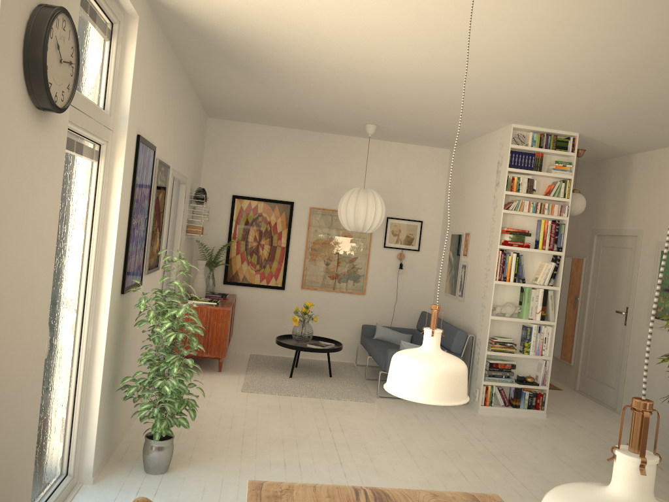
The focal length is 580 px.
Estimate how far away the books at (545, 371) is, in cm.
598.9
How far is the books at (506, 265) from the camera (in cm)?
589.3
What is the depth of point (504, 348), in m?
5.932
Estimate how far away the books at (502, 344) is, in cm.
592.2
